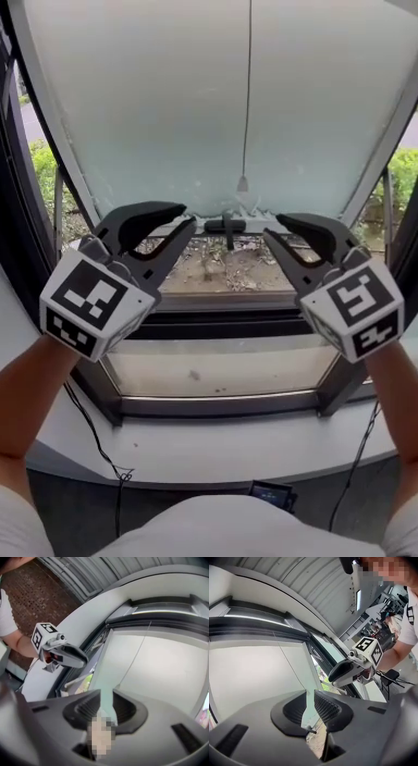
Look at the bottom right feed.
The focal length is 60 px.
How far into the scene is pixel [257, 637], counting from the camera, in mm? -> Roughly 283 millimeters.
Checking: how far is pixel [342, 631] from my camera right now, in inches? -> Roughly 159.5 inches.
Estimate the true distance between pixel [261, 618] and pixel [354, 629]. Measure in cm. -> Roughly 502.1 centimeters.
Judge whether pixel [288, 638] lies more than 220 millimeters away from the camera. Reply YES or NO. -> YES.
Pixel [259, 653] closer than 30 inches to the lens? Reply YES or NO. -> YES.
